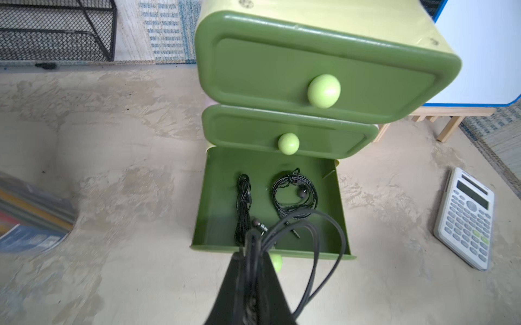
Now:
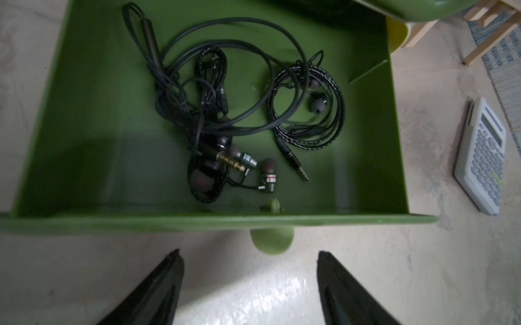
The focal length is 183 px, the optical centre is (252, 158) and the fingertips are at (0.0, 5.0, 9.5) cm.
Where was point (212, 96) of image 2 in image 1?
[244, 196]
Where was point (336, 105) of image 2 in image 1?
[311, 193]
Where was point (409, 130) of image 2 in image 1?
[382, 201]
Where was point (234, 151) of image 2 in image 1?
[256, 222]
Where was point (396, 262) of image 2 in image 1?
[375, 300]
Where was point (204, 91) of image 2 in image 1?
[242, 195]
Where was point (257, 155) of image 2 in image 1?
[268, 224]
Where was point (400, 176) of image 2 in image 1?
[346, 235]
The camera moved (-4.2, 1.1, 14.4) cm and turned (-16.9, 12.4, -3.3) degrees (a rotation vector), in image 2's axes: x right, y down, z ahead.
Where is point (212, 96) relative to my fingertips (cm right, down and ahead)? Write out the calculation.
In image 1: (244, 196)
Lens distortion: small, but non-square pixels can throw off triangulation
Estimated depth ≈ 12.1 cm
Right of the camera ≈ -2.6 cm
Down from the camera ≈ -3.9 cm
From the fingertips = (right, down, depth) - fingertips = (-2.6, -3.9, 12.1) - (0.0, 5.0, 9.5) = (-2.6, -8.9, 2.6) cm
Would the fingertips close on that exact spot? no
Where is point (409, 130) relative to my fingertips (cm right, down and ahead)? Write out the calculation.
In image 1: (382, 201)
Lens distortion: small
Corrected for the turn = (382, 201) rotated by (16.9, -12.4, 3.3) degrees = (326, 150)
Shift in x = 326 - 409 = -83 px
Pixels from centre = 326 - 252 = 74 px
Depth = (focal length * move right - pixels from centre * move ahead) / shift = (183 * (-4.2) - 74 * 14.4) / (-83) = (-768.6 - 1065.6) / (-83) = -1834.2 / (-83) = 22.1 cm
Right of the camera ≈ 19.1 cm
Down from the camera ≈ -3.2 cm
From the fingertips = (right, down, depth) - fingertips = (19.1, -3.2, 22.1) - (0.0, 5.0, 9.5) = (19.1, -8.2, 12.6) cm
Would the fingertips close on that exact spot? no
